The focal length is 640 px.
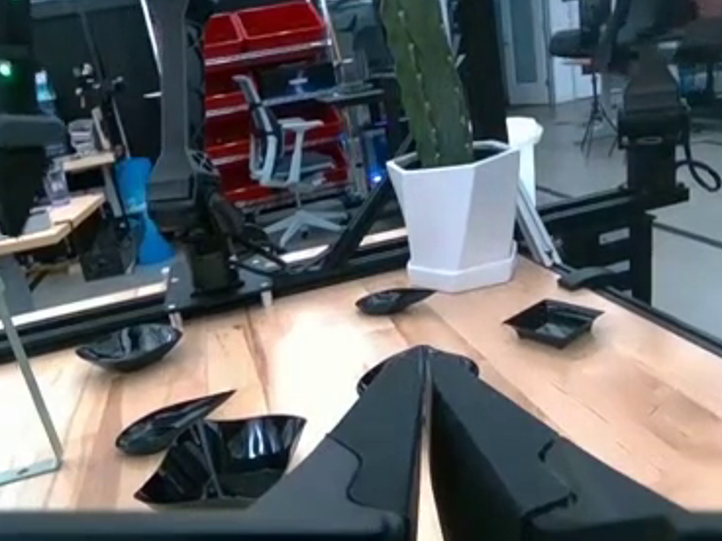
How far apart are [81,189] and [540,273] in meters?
3.353

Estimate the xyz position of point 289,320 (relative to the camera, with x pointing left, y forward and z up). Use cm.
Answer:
(7.8, 69.0, -5.5)

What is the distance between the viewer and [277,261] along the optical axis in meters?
0.794

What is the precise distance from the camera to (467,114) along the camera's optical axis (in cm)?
68.4

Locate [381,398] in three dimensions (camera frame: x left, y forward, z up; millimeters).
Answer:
(-3, 86, -18)

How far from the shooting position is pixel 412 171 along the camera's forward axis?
667mm

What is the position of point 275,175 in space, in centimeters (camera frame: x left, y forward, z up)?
(47.8, 357.8, 53.1)

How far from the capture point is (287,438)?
0.405m

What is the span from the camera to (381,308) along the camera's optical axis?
0.661 metres

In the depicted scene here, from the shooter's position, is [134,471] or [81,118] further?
[81,118]

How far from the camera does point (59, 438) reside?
1.712 ft

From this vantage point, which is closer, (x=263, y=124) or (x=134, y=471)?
(x=134, y=471)

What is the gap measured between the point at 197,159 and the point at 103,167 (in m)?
3.100

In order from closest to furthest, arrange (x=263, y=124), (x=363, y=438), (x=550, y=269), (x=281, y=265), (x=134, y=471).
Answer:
(x=363, y=438) < (x=134, y=471) < (x=550, y=269) < (x=281, y=265) < (x=263, y=124)

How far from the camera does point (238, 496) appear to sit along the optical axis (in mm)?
367

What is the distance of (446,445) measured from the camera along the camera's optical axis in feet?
0.293

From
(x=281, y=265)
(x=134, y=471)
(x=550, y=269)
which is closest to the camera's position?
(x=134, y=471)

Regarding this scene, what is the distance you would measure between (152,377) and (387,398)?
0.567 metres

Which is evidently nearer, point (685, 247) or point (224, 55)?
point (685, 247)

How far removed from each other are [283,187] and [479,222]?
3032mm

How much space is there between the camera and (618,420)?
1.385 ft

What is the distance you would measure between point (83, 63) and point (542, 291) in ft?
11.808

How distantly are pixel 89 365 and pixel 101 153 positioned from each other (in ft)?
10.444
